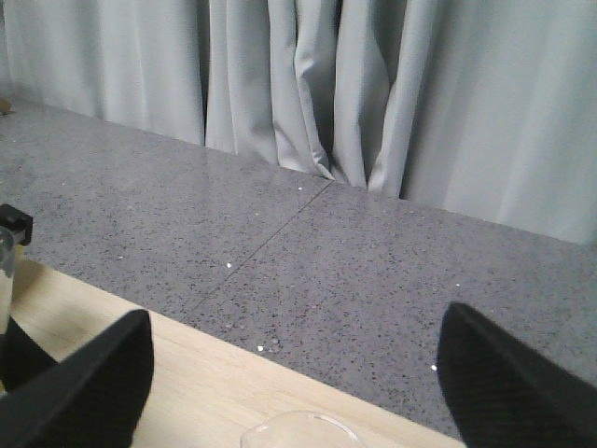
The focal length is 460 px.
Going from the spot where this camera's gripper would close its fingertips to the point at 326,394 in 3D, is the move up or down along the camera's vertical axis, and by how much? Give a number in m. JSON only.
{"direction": "down", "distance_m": 0.071}

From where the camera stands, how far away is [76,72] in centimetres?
70.1

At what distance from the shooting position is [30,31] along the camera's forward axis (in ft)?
2.286

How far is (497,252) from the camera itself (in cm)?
46.1

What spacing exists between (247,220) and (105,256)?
0.140 m

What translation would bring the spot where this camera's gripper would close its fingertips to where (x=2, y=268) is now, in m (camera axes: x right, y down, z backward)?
(-0.106, -0.013, -0.045)

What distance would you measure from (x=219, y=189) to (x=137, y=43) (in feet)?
0.865

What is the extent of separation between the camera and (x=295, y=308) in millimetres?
357

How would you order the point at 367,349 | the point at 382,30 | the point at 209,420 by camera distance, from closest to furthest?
the point at 209,420
the point at 367,349
the point at 382,30

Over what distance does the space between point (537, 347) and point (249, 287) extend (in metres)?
0.224

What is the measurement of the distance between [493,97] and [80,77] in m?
0.588

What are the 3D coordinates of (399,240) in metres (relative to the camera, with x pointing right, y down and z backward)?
(0.099, 0.027, -0.466)

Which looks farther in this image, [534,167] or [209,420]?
[534,167]

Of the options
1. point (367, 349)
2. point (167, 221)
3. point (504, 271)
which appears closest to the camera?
point (367, 349)

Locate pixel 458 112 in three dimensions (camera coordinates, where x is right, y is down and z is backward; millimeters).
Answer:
(179, -116, -526)

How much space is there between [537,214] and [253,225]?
1.010ft

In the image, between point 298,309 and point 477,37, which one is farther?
point 477,37

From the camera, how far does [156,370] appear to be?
0.336 ft

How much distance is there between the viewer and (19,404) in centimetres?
7.3

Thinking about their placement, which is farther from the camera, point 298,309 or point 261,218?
point 261,218

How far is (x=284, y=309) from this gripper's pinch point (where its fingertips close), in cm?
24.2

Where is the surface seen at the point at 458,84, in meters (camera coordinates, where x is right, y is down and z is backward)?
(0.176, -0.146, -0.517)

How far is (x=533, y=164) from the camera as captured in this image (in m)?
0.480

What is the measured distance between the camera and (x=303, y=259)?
420 mm

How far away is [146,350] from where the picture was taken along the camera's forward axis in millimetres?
97

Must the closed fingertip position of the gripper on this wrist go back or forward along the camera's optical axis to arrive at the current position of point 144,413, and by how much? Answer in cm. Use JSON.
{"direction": "back", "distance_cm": 2.1}

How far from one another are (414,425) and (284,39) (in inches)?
16.60
